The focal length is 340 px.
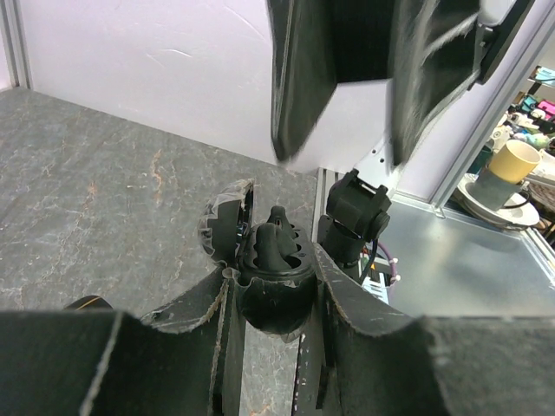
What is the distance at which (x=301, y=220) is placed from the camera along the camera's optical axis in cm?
63.2

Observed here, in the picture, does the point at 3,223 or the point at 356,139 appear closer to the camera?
the point at 3,223

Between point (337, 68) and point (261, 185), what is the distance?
1.726 ft

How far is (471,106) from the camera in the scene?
0.69 meters

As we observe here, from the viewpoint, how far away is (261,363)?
38.6 centimetres

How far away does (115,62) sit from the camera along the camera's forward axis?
74.2 cm

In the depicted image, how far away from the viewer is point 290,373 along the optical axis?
1.267ft

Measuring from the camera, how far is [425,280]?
585mm

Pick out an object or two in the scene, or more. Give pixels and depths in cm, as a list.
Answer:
- black charging case [274,303]: 9.9 cm

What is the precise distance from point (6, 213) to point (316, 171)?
594mm

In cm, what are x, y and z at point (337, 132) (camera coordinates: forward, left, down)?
(76.8, -12.5, -17.5)

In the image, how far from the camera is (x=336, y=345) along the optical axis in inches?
2.64

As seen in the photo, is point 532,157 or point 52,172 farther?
point 532,157

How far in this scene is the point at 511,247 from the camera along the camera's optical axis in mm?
760

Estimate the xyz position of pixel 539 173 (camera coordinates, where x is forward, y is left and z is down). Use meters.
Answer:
(1.150, -0.880, -0.122)

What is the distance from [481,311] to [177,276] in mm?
489

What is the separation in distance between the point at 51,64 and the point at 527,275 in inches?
44.28

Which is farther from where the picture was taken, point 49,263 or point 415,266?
point 415,266
